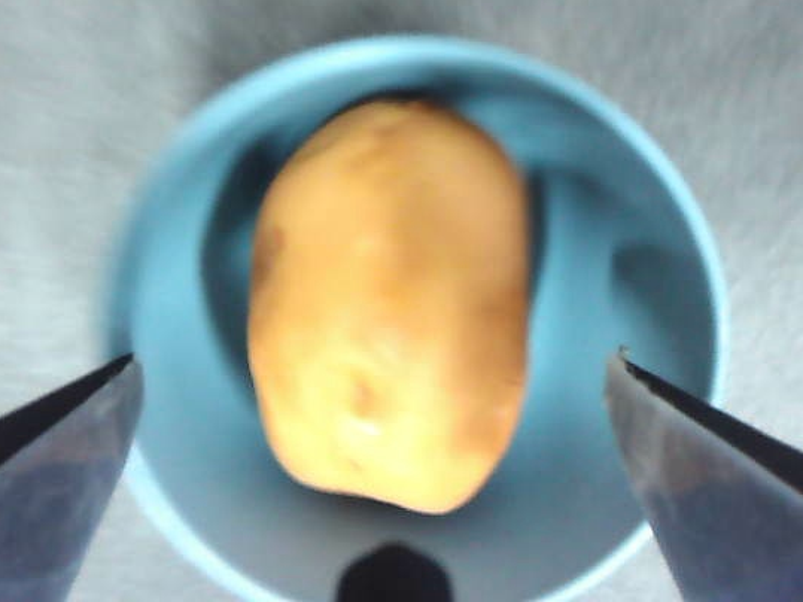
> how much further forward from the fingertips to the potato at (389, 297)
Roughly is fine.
1 cm
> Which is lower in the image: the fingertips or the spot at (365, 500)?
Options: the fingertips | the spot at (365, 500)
the spot at (365, 500)
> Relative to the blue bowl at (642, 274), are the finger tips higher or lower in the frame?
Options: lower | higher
lower
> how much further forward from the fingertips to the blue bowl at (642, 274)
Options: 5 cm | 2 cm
2 cm
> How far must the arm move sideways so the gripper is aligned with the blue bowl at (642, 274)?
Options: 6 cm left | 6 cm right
6 cm right
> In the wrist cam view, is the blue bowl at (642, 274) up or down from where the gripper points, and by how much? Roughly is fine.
1 cm up
